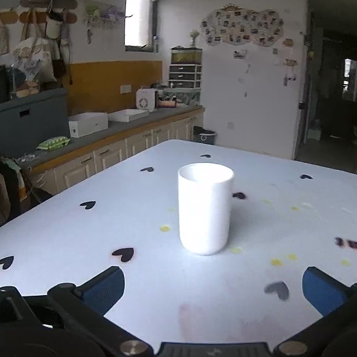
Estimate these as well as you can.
<question>How far into the scene is the pale blue table at (341, 217), counting from the camera? I need it in mm. No need to be exact. Just the number.</question>
<answer>390</answer>
<question>I'm trying to figure out if pixel (281, 156) or the white cup at (205, 208) is closer to the camera. Which?</question>
<answer>white cup at (205, 208)</answer>
<question>Estimate the camera's range to pixel (277, 15). I need it in mm. No need to be exact. Just the number.</question>
<answer>2266</answer>
<question>Need the closer of pixel (176, 128) and pixel (9, 254) to the camera.</question>
<answer>pixel (9, 254)</answer>
<question>Which is the more distant of pixel (193, 61) and pixel (345, 272)?</question>
<answer>pixel (193, 61)</answer>
<question>Is pixel (142, 323) more than 500 mm from where the picture was taken? (yes/no)</question>
<answer>No</answer>
<question>What distance separates the pale blue table at (341, 217) from the white cup at (205, 208)? I need it in mm. No need to be exact. Just the number.</question>
<answer>264</answer>
